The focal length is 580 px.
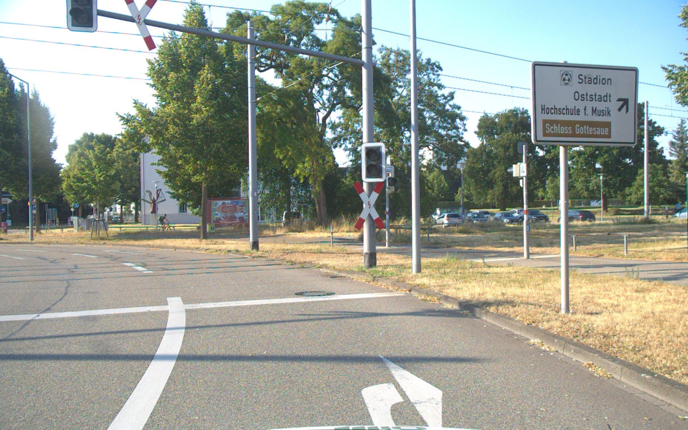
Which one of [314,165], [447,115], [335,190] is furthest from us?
[335,190]

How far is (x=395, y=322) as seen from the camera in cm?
809

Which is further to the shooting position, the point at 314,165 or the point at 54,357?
the point at 314,165

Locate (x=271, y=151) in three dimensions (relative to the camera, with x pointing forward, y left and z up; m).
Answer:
(31.05, 4.18, 3.06)

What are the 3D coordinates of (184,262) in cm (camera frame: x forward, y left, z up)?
(1930, 550, -161)

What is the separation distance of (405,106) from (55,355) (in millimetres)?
39480

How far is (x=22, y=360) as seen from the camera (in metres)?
6.28

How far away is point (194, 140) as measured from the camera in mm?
26857

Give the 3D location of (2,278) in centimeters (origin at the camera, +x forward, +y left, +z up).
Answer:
(1471, 883, -162)

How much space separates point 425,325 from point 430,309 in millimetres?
1347

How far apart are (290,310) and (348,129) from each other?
35031mm

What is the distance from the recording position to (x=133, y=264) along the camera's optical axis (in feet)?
59.3

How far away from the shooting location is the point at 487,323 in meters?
8.00

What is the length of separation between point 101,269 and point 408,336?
12472 millimetres

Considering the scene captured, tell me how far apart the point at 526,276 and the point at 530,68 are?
5751 mm

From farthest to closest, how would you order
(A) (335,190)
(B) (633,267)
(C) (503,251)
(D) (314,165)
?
(A) (335,190) → (D) (314,165) → (C) (503,251) → (B) (633,267)

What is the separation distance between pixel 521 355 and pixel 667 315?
2.97 metres

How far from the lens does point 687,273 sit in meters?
12.4

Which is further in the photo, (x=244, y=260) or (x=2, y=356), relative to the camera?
(x=244, y=260)

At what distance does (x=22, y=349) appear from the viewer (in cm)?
676

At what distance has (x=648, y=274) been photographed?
41.6ft

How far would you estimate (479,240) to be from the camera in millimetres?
28341

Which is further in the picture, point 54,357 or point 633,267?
point 633,267
